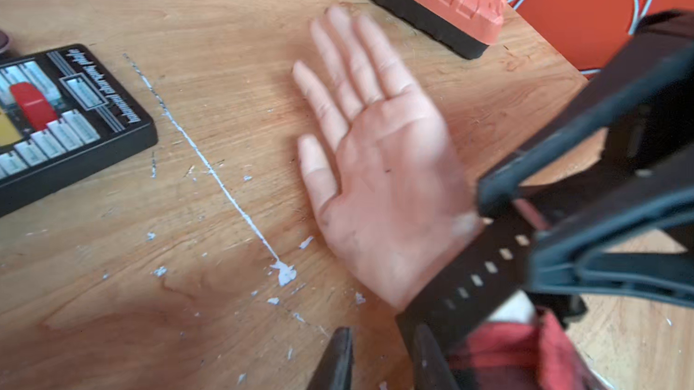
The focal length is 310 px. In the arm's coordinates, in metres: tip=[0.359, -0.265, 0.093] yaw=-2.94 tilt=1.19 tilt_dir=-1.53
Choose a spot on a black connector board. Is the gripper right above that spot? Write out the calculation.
Black connector board: at (15, 145)
Going straight down, the gripper lands at: (323, 377)
Error right in the picture ~ -0.152 m
Error up in the picture ~ 0.073 m
Picture right, in the arm's axes = (cos(yaw), sin(yaw)) = (cos(-2.94), sin(-2.94)) = (-0.980, -0.200)
Picture up, in the arm's axes = (-sin(yaw), cos(yaw)) = (0.200, -0.980)
Move = error right * picture right + error up * picture up = -0.152 * (-0.980, -0.200) + 0.073 * (0.200, -0.980) = (0.164, -0.041) m
New position = tip + move = (0.359, -0.265) + (0.164, -0.041) = (0.523, -0.306) m
Distance to move = sqrt(0.164**2 + (-0.041)**2) = 0.169 m
Lined up (within 0.02 m)? 0.169 >= 0.02, so no
